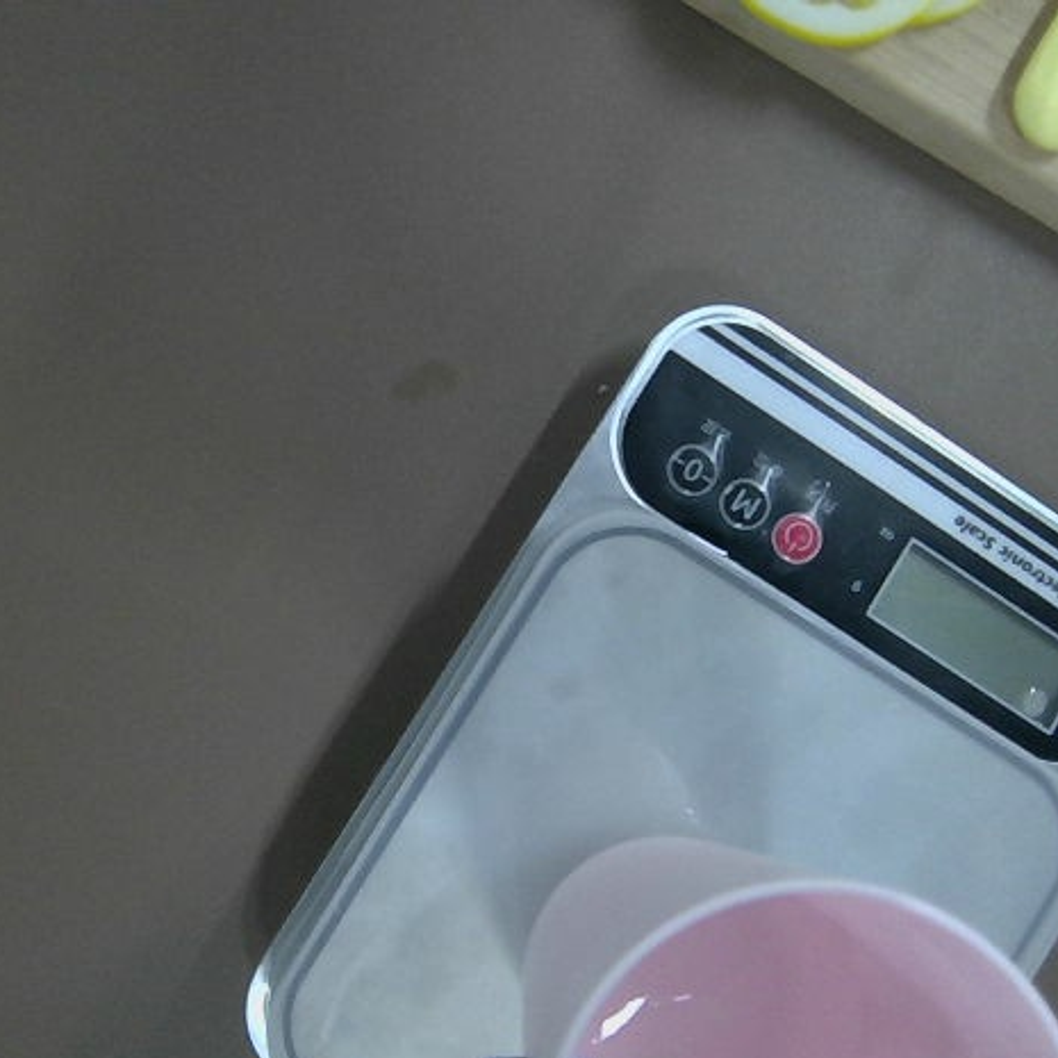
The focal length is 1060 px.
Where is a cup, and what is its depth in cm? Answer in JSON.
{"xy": [802, 1002], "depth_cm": 22.0}
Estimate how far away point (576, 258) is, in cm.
25.8
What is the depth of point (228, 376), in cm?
25.2
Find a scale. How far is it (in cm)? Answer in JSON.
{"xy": [642, 685], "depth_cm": 22.5}
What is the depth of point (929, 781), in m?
0.23
